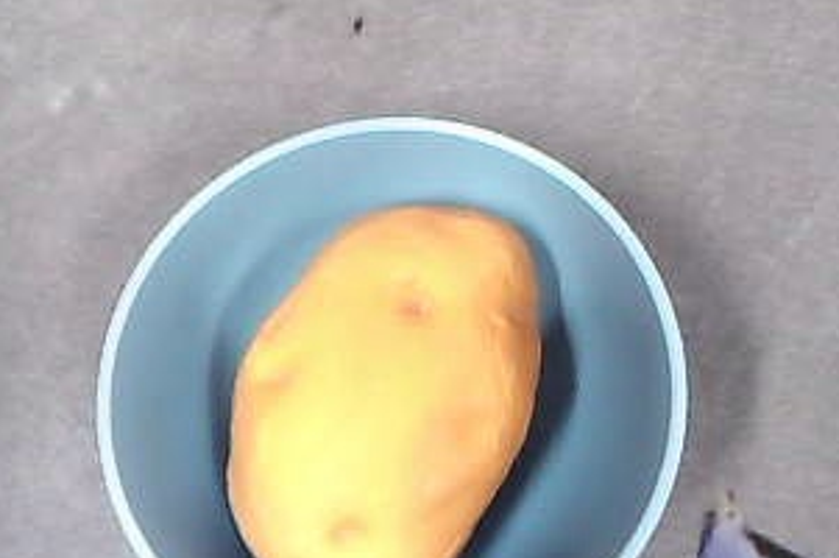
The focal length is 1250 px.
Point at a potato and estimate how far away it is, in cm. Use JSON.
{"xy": [386, 383], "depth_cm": 25.9}
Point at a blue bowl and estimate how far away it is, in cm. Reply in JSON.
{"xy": [567, 528], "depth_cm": 28.4}
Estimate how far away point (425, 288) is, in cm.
26.9
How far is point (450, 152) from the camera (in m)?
0.287
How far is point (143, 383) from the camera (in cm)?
28.2
